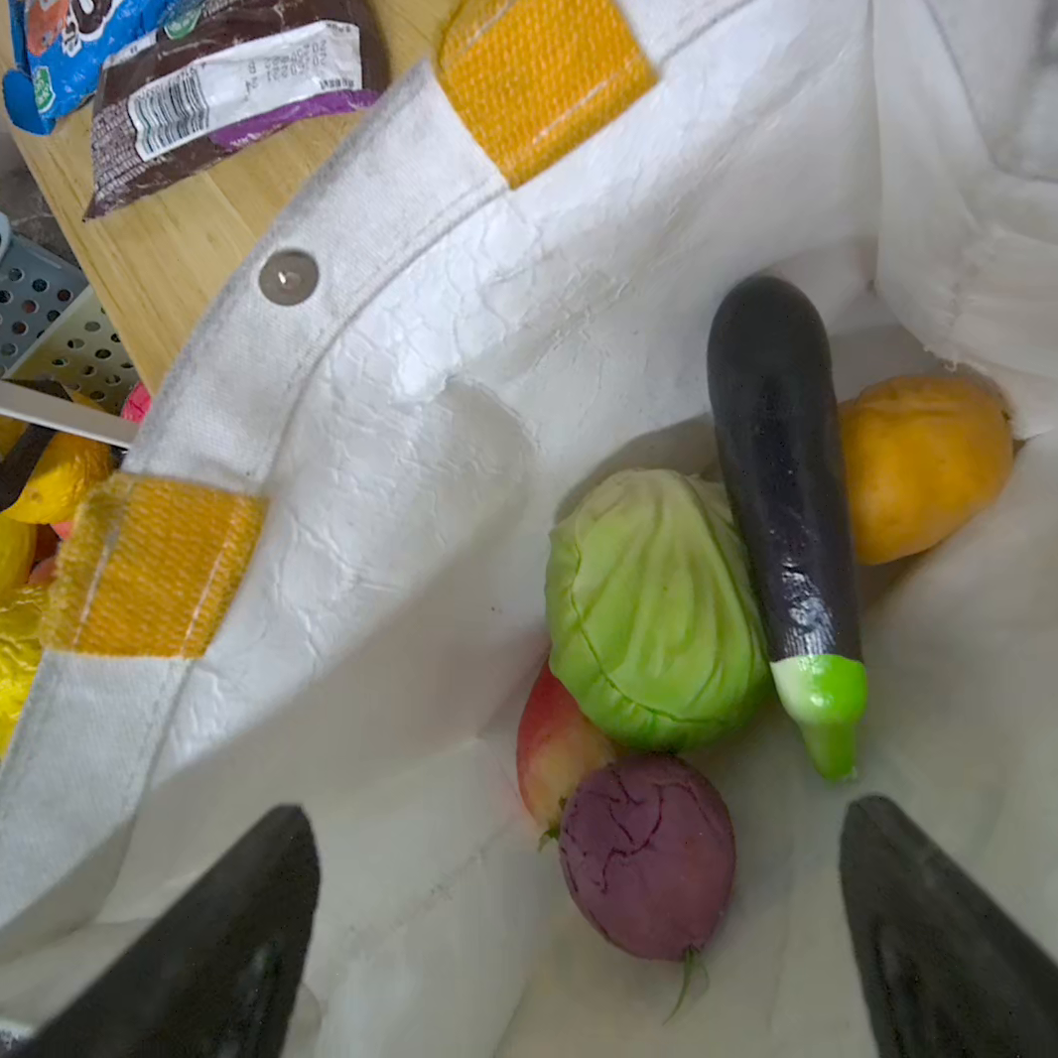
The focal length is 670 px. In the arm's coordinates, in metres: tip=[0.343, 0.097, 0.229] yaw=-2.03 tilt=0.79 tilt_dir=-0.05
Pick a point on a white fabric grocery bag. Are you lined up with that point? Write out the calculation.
White fabric grocery bag: pixel (401, 331)
Going straight down, the gripper lands at: (730, 718)
Gap right in the image ≈ -0.068 m
Gap up in the image ≈ 0.101 m
Image right, in the arm's axes = (cos(yaw), sin(yaw)) = (cos(-2.03), sin(-2.03)) = (-0.443, -0.896)
Image up, in the arm's axes = (-sin(yaw), cos(yaw)) = (0.896, -0.443)
Move = gap right · image right + gap up · image up = -0.068 · (-0.443, -0.896) + 0.101 · (0.896, -0.443) = (0.121, 0.016) m
Goal = tip + move = (0.343, 0.097) + (0.121, 0.016) = (0.464, 0.113) m
Distance to move = √(0.121² + 0.016²) = 0.122 m
Lined up (within 0.02 m)? 0.122 ≥ 0.02, so no
